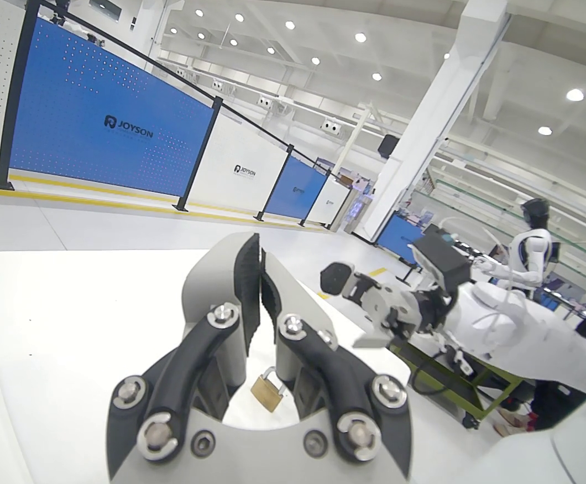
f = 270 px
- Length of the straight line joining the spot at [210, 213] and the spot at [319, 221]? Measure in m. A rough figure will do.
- 2.8 meters
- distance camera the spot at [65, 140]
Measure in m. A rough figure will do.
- 1.7 meters
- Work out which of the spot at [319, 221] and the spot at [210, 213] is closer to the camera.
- the spot at [210, 213]
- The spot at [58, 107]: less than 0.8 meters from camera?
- no
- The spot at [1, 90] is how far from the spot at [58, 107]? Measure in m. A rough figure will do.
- 0.3 meters
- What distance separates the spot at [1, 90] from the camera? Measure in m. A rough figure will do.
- 1.3 meters
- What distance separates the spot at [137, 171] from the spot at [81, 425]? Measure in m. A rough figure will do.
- 2.4 meters
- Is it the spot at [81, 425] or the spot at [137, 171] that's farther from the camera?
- the spot at [137, 171]
